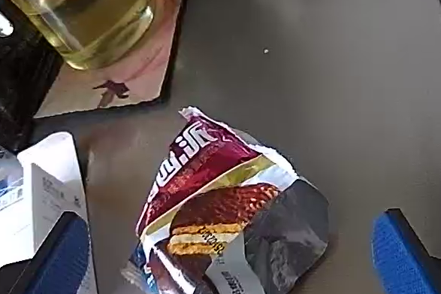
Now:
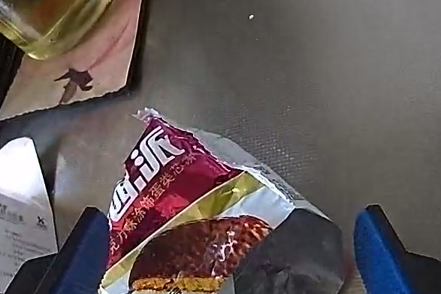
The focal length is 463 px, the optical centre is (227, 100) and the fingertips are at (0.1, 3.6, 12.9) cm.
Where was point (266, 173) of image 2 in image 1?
[278, 155]
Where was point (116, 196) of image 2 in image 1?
[162, 168]
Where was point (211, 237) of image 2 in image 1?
[235, 198]
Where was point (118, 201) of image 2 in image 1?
[164, 172]
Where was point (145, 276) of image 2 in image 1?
[183, 224]
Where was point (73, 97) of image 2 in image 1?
[110, 102]
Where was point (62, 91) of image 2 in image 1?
[100, 97]
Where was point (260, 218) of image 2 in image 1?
[272, 184]
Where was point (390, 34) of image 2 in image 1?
[373, 72]
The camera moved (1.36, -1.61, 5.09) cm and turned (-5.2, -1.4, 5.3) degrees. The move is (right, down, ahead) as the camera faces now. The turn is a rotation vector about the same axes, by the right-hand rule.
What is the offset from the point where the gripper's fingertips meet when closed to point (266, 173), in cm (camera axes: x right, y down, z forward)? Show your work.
Same point in image 1: (278, 155)
Lens distortion: small
Without the rotation = (278, 155) rotated by (5.2, 1.4, -5.3) degrees = (292, 107)
Parallax in y = 107 - 173 = -66 px
Pixels from centre = 107 - 100 = 7 px
Depth = (focal length * move down - pixels from centre * move ahead) / parallax = (463 * (-1.61) - 7 * 5.09) / (-66) = (-745.43 - 35.63) / (-66) = -781.06 / (-66) = 11.8 cm
Right of the camera = (x - centre x) * depth / focal length = (266 - 227) * 11.8 / 463 = 1.0 cm
Down from the camera = (y - centre y) * depth / focal length = (173 - 100) * 11.8 / 463 = 1.9 cm
Offset = (right, down, depth) - fingertips = (1.0, 1.9, 11.8) - (0.1, 3.6, 12.9) = (0.9, -1.7, -1.1) cm
Between the fingers? no
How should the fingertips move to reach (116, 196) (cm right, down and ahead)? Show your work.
Same point in image 1: (162, 168)
Lens distortion: small
Without the rotation = (162, 168) rotated by (5.2, 1.4, -5.3) degrees = (179, 131)
Parallax in y = 131 - 196 = -65 px
Pixels from centre = 131 - 100 = 31 px
Depth = (focal length * move down - pixels from centre * move ahead) / parallax = (463 * (-1.61) - 31 * 5.09) / (-65) = (-745.43 - 157.79) / (-65) = -903.22 / (-65) = 13.9 cm
Right of the camera: about -3.5 cm
Down from the camera: about 3.0 cm
Offset = (right, down, depth) - fingertips = (-3.5, 3.0, 13.9) - (0.1, 3.6, 12.9) = (-3.6, -0.6, 1.0) cm
Between the fingers? maybe
